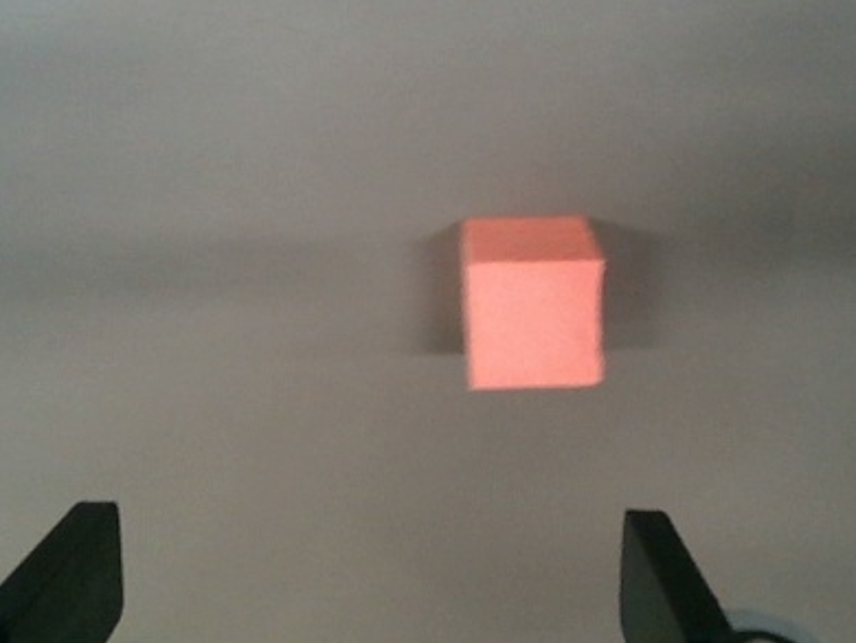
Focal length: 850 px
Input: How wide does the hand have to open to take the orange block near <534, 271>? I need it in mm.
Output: 60 mm
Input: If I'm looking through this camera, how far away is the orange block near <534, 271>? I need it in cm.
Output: 37.0 cm
